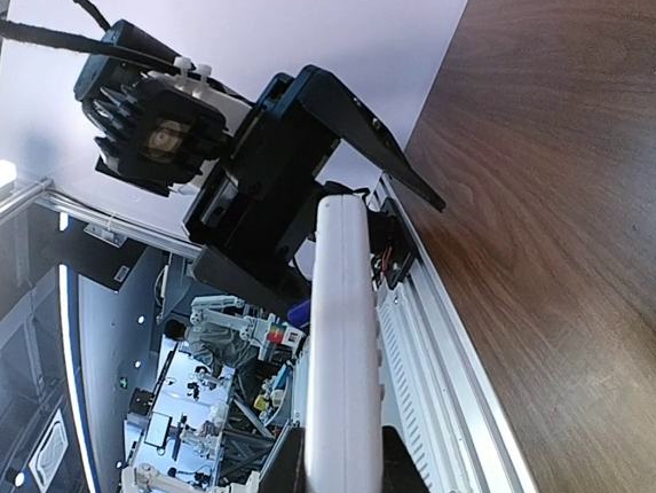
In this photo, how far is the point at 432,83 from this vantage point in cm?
66.0

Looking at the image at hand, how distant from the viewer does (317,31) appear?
0.621 meters

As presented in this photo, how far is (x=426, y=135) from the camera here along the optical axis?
0.586m

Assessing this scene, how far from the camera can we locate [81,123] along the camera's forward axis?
68.7 centimetres

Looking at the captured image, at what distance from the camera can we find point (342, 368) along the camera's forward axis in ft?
0.271

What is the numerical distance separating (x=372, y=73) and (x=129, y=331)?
5040 mm

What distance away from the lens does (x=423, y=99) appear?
0.677 meters

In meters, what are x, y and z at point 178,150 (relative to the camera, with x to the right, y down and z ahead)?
(-0.060, -0.038, 0.145)

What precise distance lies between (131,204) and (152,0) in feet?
1.413

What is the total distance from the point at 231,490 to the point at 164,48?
0.998 meters

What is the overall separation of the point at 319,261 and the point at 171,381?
4158 millimetres

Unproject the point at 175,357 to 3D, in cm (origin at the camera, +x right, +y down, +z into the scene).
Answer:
(-170.8, 124.3, 401.9)

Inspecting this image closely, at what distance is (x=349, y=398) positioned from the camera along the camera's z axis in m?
0.077

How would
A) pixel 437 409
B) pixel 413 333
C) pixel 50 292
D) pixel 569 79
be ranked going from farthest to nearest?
pixel 50 292
pixel 413 333
pixel 437 409
pixel 569 79

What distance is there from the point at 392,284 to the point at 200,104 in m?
0.419

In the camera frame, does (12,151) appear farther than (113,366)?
No

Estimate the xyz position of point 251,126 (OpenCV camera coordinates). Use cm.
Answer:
(-3.8, -5.9, 18.3)

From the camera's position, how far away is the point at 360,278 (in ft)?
0.332

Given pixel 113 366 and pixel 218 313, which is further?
pixel 113 366

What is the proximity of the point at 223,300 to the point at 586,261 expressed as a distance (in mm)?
1325

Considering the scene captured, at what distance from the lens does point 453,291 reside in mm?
376

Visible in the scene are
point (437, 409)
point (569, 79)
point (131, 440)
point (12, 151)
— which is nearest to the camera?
point (569, 79)

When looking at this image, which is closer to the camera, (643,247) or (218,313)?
(643,247)
